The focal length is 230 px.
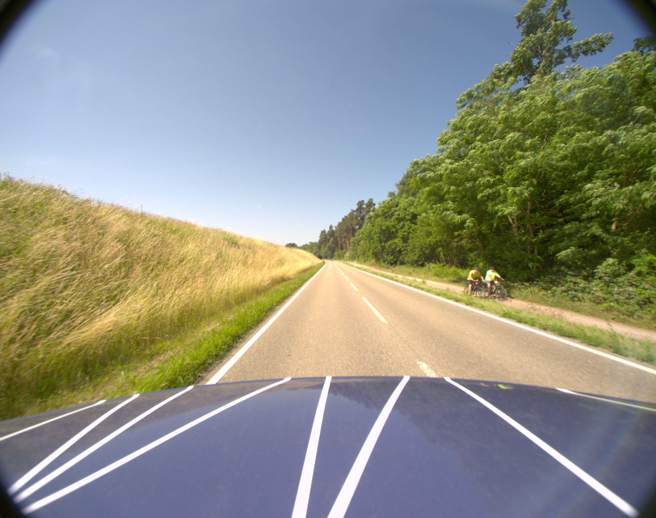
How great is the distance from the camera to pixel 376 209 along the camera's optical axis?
1729 inches

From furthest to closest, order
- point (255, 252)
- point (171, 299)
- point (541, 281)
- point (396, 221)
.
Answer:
1. point (396, 221)
2. point (255, 252)
3. point (541, 281)
4. point (171, 299)

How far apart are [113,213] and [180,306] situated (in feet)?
26.4

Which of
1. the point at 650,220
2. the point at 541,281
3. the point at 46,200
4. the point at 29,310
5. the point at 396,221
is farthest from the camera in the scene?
the point at 396,221

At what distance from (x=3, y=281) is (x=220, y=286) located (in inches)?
208

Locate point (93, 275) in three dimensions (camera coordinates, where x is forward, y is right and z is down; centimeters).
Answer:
(543, -555, 32)

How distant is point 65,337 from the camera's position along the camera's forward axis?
364cm

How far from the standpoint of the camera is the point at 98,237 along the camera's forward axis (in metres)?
7.94

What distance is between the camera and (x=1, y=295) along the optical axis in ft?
12.8

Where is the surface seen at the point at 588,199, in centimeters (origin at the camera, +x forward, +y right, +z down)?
(918, 1034, -249)

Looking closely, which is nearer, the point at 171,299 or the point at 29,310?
the point at 29,310

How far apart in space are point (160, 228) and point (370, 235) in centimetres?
3769

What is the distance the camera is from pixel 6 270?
4538 mm

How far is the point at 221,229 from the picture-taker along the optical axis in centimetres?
2405

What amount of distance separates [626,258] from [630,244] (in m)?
1.60

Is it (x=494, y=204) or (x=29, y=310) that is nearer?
(x=29, y=310)

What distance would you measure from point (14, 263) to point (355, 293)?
33.6 feet

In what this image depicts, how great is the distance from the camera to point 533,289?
40.2 feet

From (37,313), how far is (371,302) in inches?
325

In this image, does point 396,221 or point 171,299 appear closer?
point 171,299

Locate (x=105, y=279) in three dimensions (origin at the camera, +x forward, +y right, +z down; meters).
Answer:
(6.02, -5.84, 0.48)

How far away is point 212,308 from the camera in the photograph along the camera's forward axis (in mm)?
8011

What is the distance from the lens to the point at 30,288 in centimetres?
443
